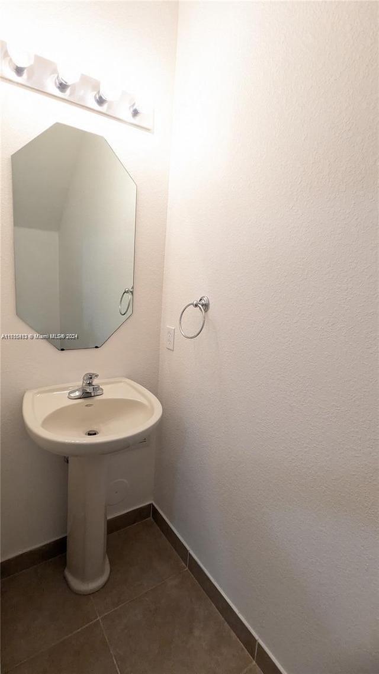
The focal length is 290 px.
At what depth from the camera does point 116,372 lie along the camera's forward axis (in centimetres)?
142

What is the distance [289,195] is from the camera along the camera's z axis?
2.75ft

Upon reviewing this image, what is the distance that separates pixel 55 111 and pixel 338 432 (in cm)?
143

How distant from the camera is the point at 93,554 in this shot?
123 cm

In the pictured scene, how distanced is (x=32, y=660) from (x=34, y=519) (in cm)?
45

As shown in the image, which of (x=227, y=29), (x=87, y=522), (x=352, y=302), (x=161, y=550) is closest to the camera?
(x=352, y=302)

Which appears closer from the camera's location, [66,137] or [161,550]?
[66,137]

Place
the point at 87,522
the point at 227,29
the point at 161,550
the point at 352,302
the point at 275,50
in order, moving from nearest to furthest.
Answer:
1. the point at 352,302
2. the point at 275,50
3. the point at 227,29
4. the point at 87,522
5. the point at 161,550

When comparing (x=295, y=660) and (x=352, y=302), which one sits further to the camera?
(x=295, y=660)

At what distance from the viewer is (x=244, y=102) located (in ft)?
3.16

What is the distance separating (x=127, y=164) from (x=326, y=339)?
1097mm

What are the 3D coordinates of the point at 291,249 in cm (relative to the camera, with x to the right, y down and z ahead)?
(29, -25, 84)

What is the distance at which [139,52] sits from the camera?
120 cm

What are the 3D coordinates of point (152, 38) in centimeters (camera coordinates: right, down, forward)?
(-16, -125, 123)

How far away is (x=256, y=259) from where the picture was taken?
950 mm

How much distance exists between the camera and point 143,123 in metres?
1.24

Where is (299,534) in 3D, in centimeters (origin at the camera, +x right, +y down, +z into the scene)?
(33, 59, 87)

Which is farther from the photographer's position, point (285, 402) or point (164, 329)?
point (164, 329)

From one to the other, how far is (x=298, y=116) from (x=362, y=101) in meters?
0.18

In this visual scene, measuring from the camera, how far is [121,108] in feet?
3.88

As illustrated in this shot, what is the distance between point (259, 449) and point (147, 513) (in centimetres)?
102

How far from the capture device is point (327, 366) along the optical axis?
77 centimetres

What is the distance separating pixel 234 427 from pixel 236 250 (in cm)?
64
